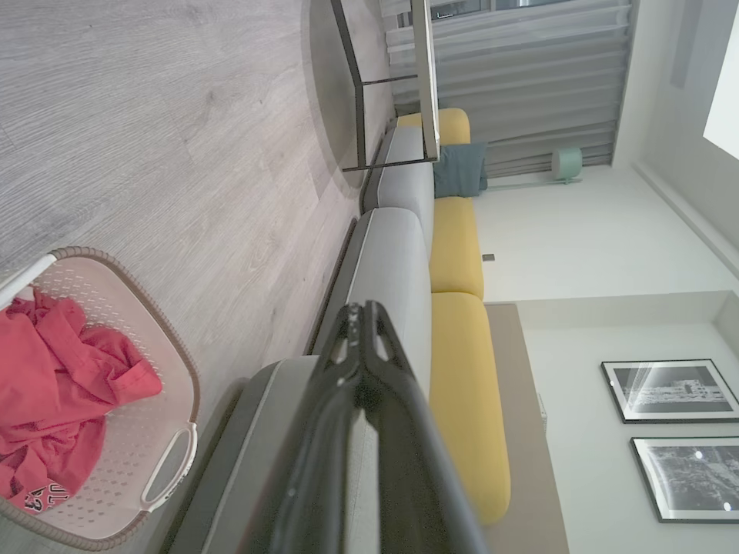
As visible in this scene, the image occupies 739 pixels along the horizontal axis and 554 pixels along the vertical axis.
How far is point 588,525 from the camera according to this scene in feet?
5.394

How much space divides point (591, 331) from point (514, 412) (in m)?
1.172

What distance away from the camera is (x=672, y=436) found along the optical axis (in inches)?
75.67

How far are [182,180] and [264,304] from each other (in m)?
0.394

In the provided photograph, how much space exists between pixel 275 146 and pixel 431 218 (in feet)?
4.566

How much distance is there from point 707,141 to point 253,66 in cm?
375.5

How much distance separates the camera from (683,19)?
3130mm

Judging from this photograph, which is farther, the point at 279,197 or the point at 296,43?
the point at 296,43

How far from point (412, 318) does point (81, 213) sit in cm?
102.7

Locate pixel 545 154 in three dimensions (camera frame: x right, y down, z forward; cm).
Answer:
(195.5, -137.4, 409.8)

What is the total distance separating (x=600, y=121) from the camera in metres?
3.863

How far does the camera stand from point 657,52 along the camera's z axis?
3362 mm

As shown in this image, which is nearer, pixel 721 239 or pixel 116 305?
pixel 116 305

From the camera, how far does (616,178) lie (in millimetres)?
3911

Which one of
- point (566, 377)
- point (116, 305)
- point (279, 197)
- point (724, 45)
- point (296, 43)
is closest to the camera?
point (116, 305)

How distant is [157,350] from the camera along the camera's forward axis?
1.636ft

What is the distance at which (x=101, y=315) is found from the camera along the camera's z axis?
459 mm

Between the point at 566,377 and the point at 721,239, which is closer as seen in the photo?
the point at 566,377

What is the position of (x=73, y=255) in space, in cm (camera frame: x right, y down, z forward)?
(-29.9, -2.1, 37.0)

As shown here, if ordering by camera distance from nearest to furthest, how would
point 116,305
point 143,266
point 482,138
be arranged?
point 116,305
point 143,266
point 482,138

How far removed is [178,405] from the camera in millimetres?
519

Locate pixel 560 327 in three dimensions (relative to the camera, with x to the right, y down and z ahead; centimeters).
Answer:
(139.8, 36.9, 274.9)

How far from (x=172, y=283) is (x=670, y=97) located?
15.241 feet
